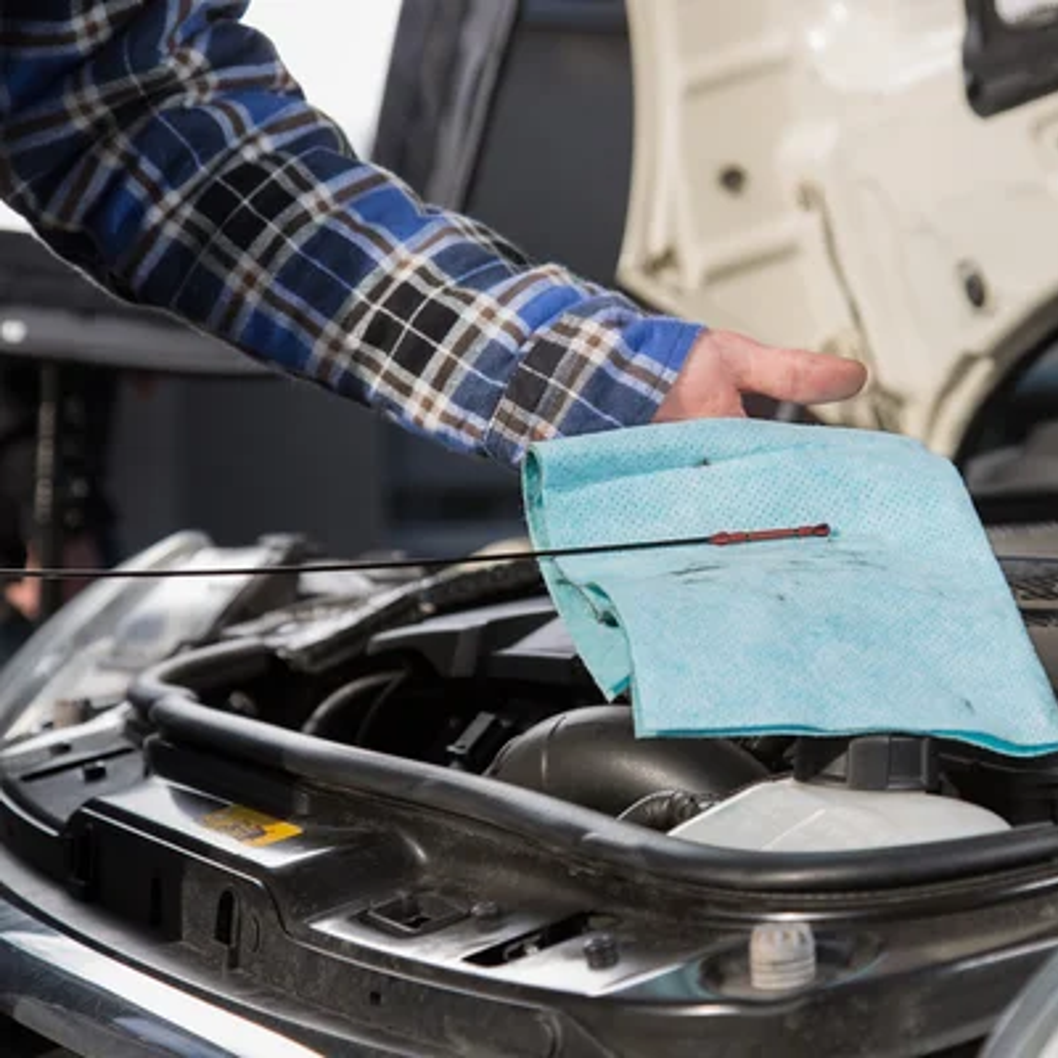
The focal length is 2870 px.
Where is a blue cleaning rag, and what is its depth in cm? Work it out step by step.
Position in the image: (789, 596)
Opposite edges: (525, 495), (1043, 675)
Apparent span = √((1043 − 525)² + (675 − 495)²) = 548 px
Actual span ≈ 33.3 cm
Depth = focal length × actual span / apparent span = 2870 × 33.3 / 548 = 174.4 cm
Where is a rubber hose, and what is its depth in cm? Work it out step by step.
Position in the image: (617, 763)
Opposite edges: (498, 755), (765, 768)
Apparent span = √((765 − 498)² + (768 − 755)²) = 267 px
Actual span ≈ 17.1 cm
Depth = focal length × actual span / apparent span = 2870 × 17.1 / 267 = 183.8 cm
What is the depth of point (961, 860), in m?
1.596
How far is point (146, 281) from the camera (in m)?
2.018
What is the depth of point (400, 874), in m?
1.763
